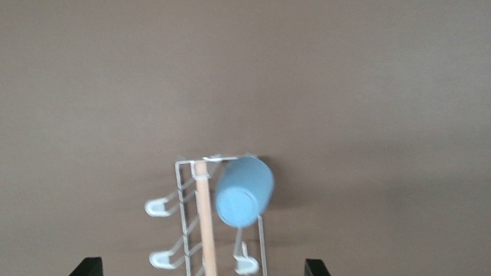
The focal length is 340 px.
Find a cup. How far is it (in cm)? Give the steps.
Location: (244, 190)
Edge pixels: (218, 179), (267, 204)
Size in the image = √((267 - 218)² + (204 - 179)²) = 55 px
Real size ≈ 6.9 cm
Distance = focal length × real size / size in the image = 340 × 6.9 / 55 = 42.7 cm
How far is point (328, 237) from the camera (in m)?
0.563
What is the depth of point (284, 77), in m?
0.551
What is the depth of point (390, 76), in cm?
53.7
